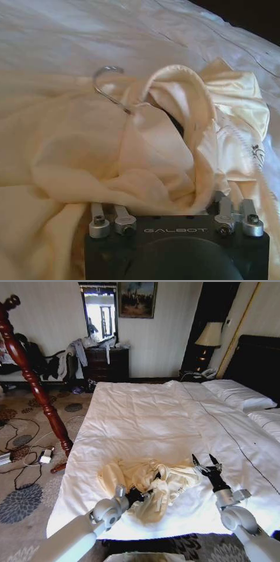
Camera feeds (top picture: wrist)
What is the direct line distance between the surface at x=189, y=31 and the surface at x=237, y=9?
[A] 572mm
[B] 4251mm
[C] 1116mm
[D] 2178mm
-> C
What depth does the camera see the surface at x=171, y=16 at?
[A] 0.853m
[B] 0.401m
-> A
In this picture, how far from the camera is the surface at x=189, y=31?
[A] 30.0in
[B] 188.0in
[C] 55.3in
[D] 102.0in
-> A
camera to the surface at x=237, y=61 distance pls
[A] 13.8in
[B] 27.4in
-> B
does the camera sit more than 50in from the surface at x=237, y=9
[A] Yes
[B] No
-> A
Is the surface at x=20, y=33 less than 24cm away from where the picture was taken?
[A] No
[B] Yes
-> A
